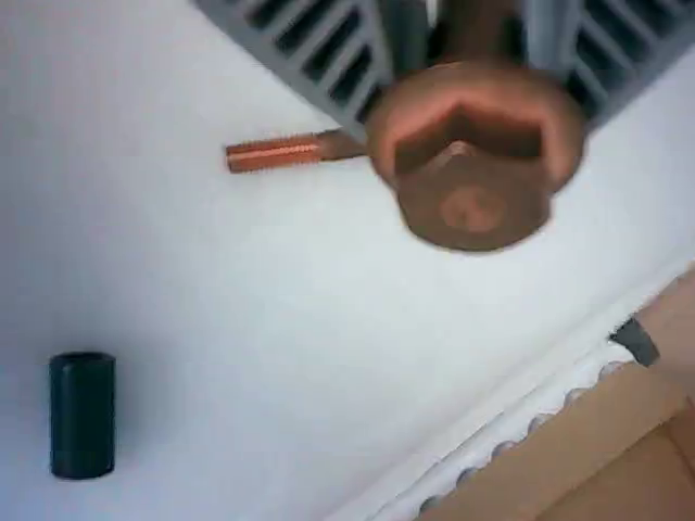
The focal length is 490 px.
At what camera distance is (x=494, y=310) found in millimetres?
307

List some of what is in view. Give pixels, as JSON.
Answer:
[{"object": "copper bolt", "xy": [472, 152]}, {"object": "black sleeve", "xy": [81, 414]}]

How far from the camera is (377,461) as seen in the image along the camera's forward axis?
0.305 meters

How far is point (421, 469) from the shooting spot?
30.1cm

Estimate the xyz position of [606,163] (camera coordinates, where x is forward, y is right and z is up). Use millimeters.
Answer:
(307, 168, 56)

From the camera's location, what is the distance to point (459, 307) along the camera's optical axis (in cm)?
31.1

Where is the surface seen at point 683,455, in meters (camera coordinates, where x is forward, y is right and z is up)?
(0.278, 0.196, -0.114)

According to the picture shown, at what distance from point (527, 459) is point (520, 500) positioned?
2.3cm

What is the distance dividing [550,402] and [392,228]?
140 millimetres

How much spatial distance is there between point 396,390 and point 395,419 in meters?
0.018

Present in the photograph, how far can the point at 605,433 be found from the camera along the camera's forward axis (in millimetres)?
284

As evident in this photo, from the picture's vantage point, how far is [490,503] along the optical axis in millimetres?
287

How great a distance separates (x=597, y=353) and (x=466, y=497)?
0.115 metres

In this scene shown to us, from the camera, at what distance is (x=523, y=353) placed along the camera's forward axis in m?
0.301

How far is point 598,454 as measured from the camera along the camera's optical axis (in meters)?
0.283
